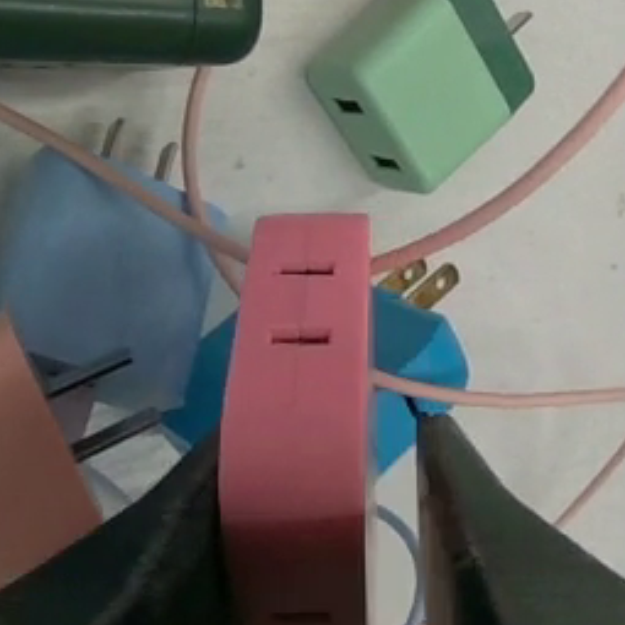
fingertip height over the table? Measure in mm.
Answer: 91
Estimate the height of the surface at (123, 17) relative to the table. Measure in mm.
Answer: 57
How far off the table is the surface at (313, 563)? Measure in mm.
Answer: 125
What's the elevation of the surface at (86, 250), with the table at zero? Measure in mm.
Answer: 38
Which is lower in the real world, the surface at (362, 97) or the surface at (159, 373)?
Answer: surface at (362, 97)
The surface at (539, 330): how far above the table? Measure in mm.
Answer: 0
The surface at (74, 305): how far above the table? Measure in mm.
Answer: 41
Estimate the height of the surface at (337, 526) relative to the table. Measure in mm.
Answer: 128
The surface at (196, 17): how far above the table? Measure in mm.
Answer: 57
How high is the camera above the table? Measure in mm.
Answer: 211
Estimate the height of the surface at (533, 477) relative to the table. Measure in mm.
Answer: 0
